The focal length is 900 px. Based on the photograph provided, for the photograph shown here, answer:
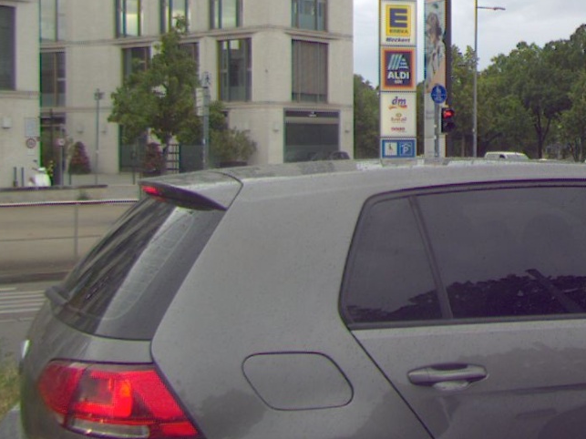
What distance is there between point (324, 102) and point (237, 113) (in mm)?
5031

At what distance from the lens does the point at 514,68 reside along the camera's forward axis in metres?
71.9

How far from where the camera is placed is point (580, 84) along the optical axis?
184 ft

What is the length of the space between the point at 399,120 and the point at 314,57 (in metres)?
13.9

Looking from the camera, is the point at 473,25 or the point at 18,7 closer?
the point at 18,7

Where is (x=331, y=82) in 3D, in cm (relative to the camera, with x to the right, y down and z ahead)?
(228, -762, 5250)

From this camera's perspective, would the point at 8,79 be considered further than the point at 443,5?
Yes

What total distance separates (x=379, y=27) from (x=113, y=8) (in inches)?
971

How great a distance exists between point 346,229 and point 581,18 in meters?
71.9

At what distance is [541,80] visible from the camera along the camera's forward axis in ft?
221

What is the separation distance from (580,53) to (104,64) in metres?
34.7

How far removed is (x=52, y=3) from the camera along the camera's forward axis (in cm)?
6130

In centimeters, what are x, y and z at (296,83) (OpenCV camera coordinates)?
(28, -732, 5114)

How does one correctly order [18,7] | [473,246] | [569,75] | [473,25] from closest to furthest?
[473,246] < [18,7] < [473,25] < [569,75]

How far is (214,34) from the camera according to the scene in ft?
171

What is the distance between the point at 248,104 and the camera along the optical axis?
165ft

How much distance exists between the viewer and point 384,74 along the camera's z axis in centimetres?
3900

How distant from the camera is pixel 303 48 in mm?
51240

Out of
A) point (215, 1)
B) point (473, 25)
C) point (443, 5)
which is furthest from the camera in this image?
point (215, 1)

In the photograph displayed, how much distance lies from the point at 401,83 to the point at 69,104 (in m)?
28.3

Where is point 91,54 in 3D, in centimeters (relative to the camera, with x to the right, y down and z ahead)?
(-1200, -993, 5936)

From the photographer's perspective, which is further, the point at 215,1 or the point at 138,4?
the point at 138,4

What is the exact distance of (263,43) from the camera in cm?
4912
